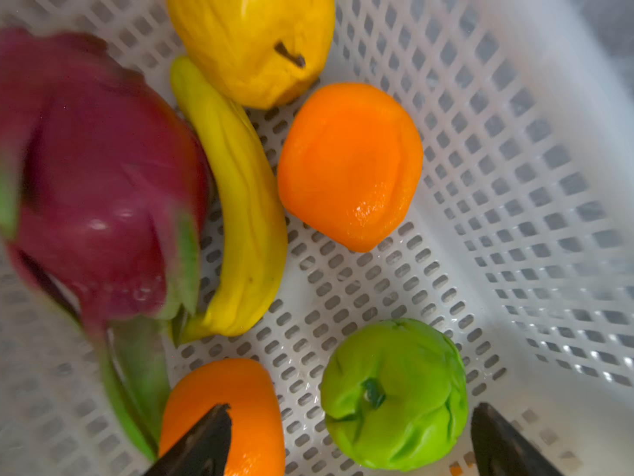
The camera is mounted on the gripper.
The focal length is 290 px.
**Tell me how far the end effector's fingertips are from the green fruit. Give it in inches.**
around 1.7in

